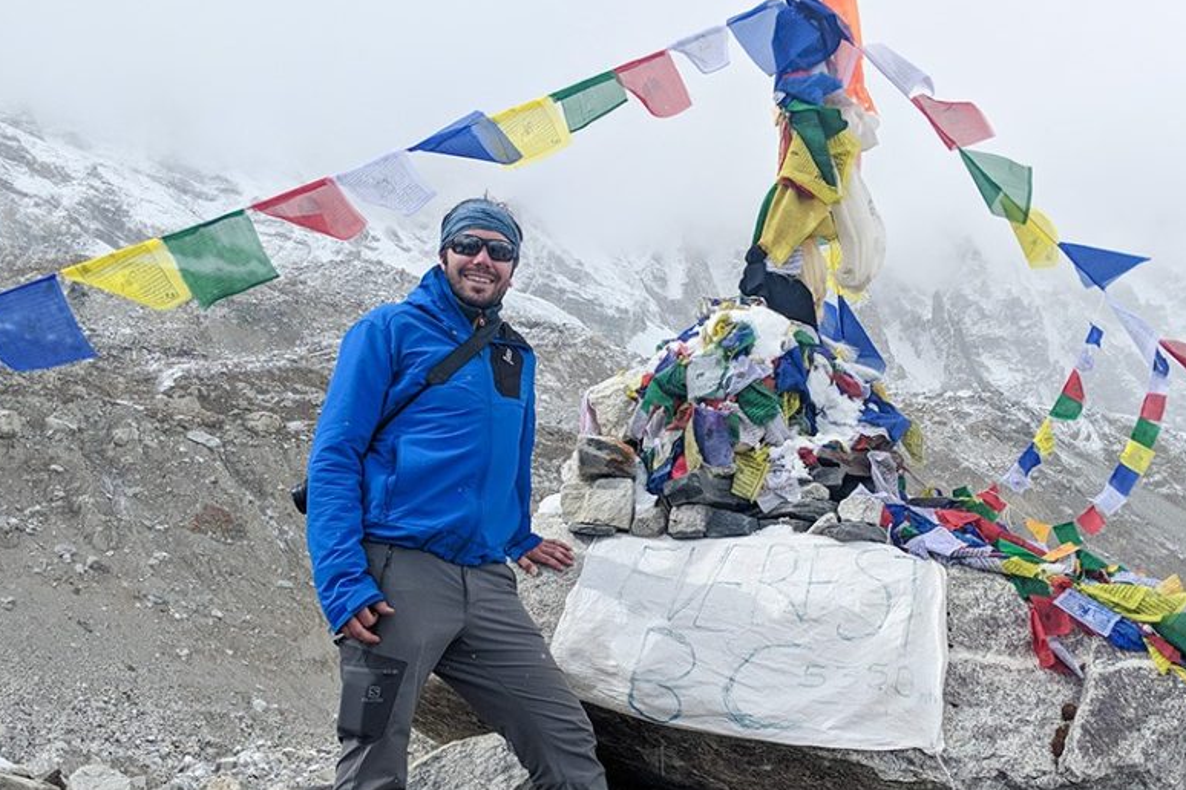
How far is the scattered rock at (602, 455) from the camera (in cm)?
548.4
